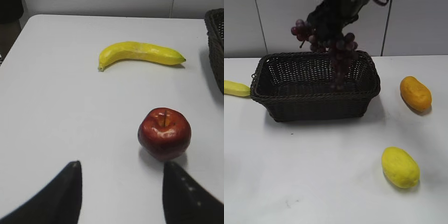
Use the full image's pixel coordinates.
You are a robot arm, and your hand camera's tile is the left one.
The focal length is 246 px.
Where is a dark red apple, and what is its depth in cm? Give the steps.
Location: (163, 132)
Endpoints: (147, 114), (184, 151)
Span in the image = √((184 − 147)² + (151 − 114)²) = 52 px
True span ≈ 7.0 cm
Depth = focal length × true span / span in the image = 246 × 7.0 / 52 = 33.1 cm
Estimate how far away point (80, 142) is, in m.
0.392
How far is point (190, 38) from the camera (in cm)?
57.7
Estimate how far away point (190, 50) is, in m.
0.548
